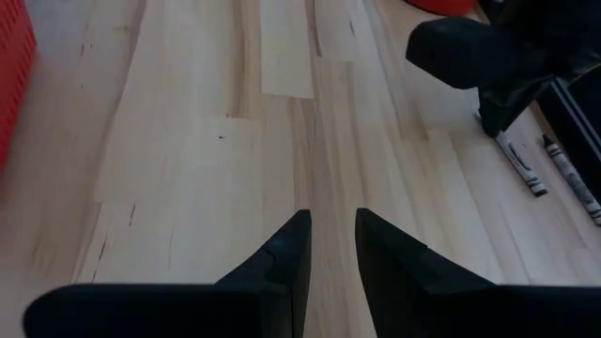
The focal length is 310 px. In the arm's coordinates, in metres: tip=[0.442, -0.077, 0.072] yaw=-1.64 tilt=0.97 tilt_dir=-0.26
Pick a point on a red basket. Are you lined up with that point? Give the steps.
Red basket: pixel (17, 38)
Where the gripper would land, going straight down: (287, 275)
Error right in the image ≈ -0.166 m
Error up in the image ≈ 0.112 m
Image right, in the arm's axes = (cos(yaw), sin(yaw)) = (cos(-1.64), sin(-1.64)) = (-0.069, -0.998)
Image up, in the arm's axes = (-sin(yaw), cos(yaw)) = (0.998, -0.069)
Move = error right × image right + error up × image up = -0.166 × (-0.069, -0.998) + 0.112 × (0.998, -0.069) = (0.123, 0.158) m
Goal = tip + move = (0.442, -0.077) + (0.123, 0.158) = (0.565, 0.081) m
Length of the move = √(0.123² + 0.158²) = 0.200 m
Lined up (within 0.02 m)? 0.200 ≥ 0.02, so no
